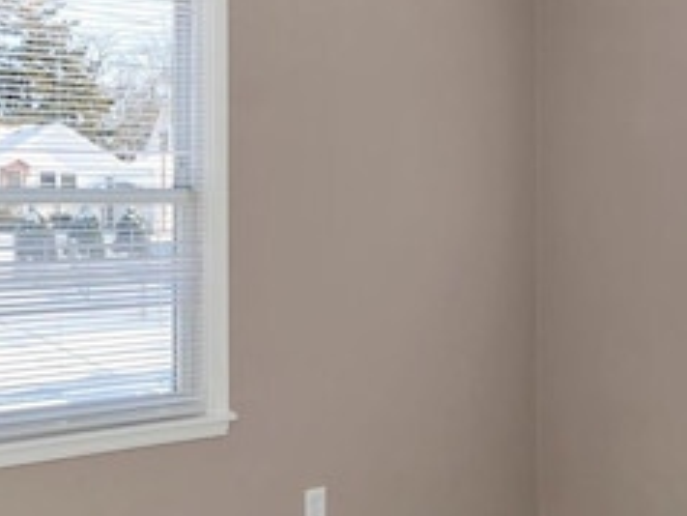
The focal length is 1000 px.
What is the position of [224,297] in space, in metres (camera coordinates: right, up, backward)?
(-0.38, -0.12, -3.22)

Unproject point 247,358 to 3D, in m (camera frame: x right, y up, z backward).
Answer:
(-0.31, -0.32, -3.29)

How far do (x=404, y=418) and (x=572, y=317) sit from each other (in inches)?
30.0

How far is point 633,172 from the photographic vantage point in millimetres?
3554

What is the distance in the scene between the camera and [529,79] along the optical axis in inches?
153

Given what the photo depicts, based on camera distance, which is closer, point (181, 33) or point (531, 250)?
point (181, 33)

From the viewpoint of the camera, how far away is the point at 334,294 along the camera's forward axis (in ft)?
11.4

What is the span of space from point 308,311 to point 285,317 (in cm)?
9

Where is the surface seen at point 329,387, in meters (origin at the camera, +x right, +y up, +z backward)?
(-0.05, -0.44, -3.47)

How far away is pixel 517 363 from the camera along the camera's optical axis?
3.94m

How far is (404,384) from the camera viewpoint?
364cm

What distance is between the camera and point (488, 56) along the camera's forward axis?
3.79 metres

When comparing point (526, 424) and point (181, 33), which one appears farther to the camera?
point (526, 424)

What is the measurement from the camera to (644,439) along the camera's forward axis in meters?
3.57

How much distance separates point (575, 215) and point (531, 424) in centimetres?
84

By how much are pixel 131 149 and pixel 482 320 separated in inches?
60.0

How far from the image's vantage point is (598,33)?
365cm

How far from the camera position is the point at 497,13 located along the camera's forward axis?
380cm

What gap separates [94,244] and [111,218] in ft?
0.31

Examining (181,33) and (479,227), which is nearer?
(181,33)

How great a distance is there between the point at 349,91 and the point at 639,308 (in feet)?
4.18
